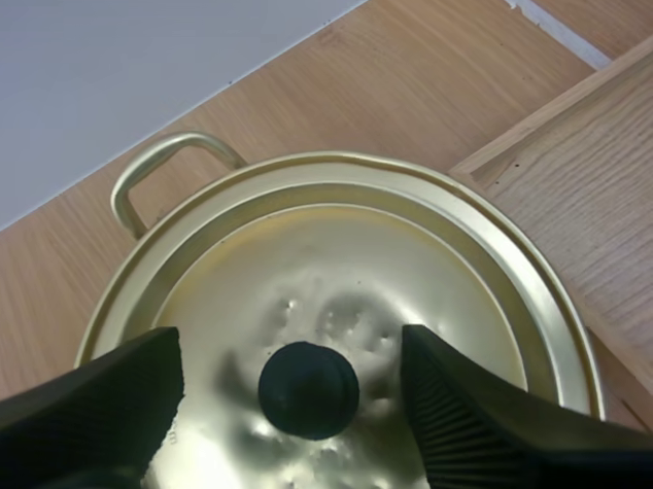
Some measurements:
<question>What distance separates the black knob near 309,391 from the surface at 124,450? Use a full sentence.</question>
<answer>The distance of the black knob near 309,391 from the surface at 124,450 is about 4.5 centimetres.</answer>
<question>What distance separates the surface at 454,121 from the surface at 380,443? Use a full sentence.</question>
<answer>The distance of the surface at 454,121 from the surface at 380,443 is about 18.9 centimetres.</answer>
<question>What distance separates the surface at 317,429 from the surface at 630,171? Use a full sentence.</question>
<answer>The distance of the surface at 317,429 from the surface at 630,171 is about 20.6 centimetres.</answer>
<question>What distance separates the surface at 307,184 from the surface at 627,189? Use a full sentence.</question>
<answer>The distance of the surface at 307,184 from the surface at 627,189 is about 16.9 centimetres.</answer>
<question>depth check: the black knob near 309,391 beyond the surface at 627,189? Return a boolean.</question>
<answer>false</answer>
